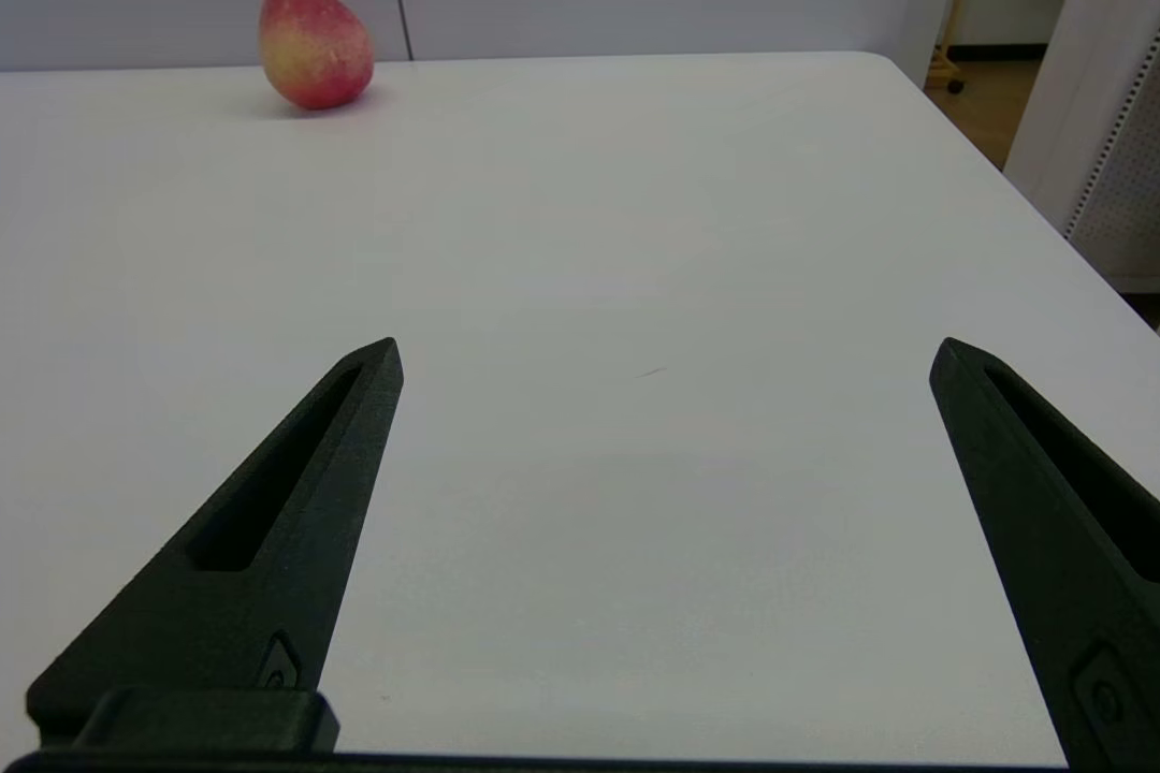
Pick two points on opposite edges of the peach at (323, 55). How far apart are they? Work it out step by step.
True size ~ 7.9 cm
Endpoints: (260, 55), (373, 55)
Size in pixels = 373 - 260 = 113 px
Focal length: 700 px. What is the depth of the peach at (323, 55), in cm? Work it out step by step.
Distance from the camera = focal length * true size / size in pixels = 700 * 7.9 / 113 = 48.9 cm
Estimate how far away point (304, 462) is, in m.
0.10
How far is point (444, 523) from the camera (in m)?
0.25
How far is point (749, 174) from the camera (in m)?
0.45
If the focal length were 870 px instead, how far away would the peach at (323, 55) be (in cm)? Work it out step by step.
Distance from the camera = focal length * true size / size in pixels = 870 * 7.9 / 113 = 60.8 cm
